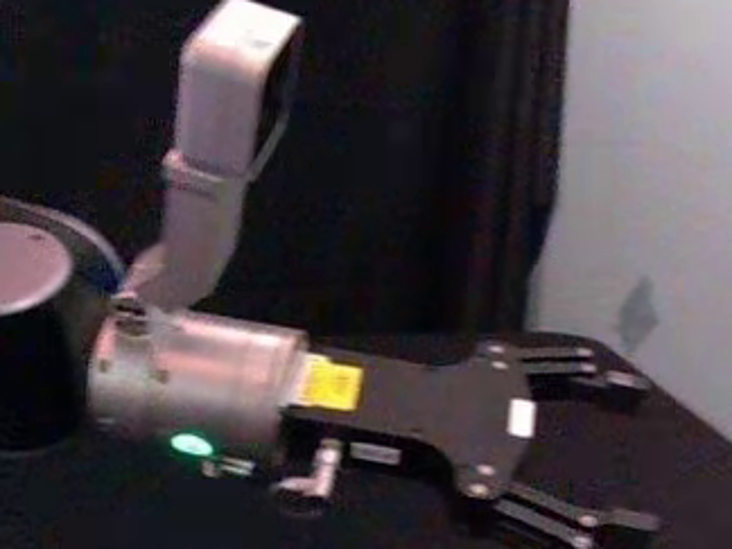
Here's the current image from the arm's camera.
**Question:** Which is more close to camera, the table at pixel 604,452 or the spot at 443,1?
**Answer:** The table at pixel 604,452 is closer.

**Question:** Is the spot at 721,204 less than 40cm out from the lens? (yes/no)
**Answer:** no

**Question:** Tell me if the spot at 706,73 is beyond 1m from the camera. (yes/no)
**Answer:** no

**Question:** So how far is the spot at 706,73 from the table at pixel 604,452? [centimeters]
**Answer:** About 31.4cm apart.

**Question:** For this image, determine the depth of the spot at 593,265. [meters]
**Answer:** 0.882m from the camera.

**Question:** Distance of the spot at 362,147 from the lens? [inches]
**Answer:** The spot at 362,147 sits about 37.5in away.

